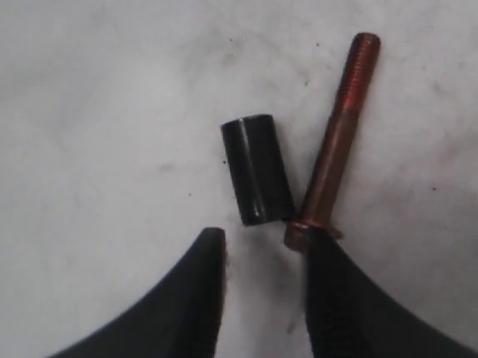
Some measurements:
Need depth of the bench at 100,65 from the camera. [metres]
I'd estimate 0.151 metres.

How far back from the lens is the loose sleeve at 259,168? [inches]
Looks like 5.0 inches.

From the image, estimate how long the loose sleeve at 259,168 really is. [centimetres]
That's around 3.3 centimetres.

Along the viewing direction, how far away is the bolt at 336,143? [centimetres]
Around 12.8 centimetres.

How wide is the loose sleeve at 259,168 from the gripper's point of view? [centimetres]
About 1.7 centimetres, judging by the image.

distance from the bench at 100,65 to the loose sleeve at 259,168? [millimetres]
Straight line: 74 millimetres.

